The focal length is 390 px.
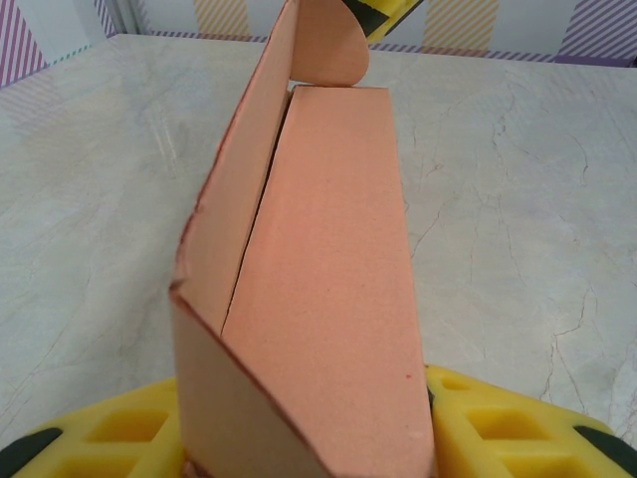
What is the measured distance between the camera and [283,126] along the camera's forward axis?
0.432 feet

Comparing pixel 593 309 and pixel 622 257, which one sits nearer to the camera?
pixel 593 309

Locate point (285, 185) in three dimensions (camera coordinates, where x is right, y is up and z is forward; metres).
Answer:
(-0.008, 0.015, 0.108)

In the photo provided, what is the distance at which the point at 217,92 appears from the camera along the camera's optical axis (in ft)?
1.369

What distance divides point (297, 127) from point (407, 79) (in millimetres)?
348

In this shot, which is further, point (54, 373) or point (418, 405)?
point (54, 373)

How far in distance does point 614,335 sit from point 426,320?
3.57 inches

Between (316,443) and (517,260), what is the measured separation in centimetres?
20.4

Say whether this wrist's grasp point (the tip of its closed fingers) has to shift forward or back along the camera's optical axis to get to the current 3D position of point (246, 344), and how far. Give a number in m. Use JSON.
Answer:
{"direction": "back", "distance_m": 0.020}

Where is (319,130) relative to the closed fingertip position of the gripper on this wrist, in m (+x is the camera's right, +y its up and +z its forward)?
(0.002, 0.072, 0.037)

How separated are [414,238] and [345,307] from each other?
0.568 ft

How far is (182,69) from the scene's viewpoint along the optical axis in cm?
47.1

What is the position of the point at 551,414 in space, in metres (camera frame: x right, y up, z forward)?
(0.041, -0.030, 0.066)

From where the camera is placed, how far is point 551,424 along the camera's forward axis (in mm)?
63

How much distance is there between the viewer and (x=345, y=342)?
74 mm

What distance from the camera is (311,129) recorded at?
0.131 meters

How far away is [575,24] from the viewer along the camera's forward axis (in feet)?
1.593

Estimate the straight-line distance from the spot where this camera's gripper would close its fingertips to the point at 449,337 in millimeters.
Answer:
119

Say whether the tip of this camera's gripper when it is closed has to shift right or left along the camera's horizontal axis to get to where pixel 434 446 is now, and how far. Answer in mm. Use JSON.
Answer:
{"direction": "right", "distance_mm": 19}

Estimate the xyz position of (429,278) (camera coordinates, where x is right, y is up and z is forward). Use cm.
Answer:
(6.5, -2.1, 21.9)

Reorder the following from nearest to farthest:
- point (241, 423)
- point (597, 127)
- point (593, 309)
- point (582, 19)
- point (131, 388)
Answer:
point (241, 423)
point (131, 388)
point (593, 309)
point (597, 127)
point (582, 19)

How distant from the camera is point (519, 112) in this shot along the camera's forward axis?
1.199ft

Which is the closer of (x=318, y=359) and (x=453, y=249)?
(x=318, y=359)

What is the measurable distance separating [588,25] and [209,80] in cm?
47.1

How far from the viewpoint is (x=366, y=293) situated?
3.24 inches

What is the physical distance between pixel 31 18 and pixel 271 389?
2.069ft

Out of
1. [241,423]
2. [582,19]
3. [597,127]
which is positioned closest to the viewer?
[241,423]
